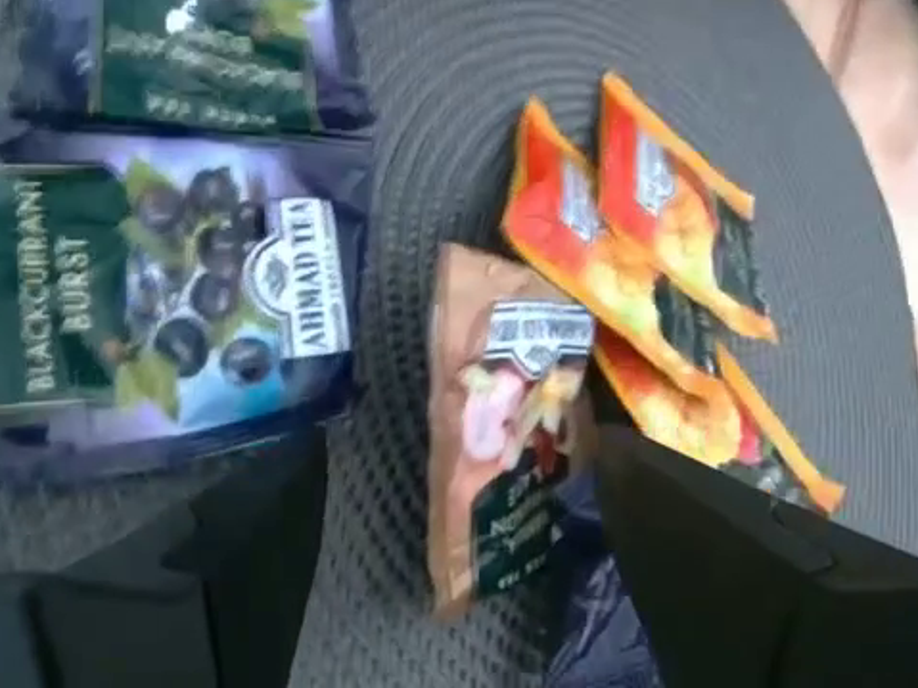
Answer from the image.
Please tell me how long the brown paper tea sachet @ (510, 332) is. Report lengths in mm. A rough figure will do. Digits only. 69
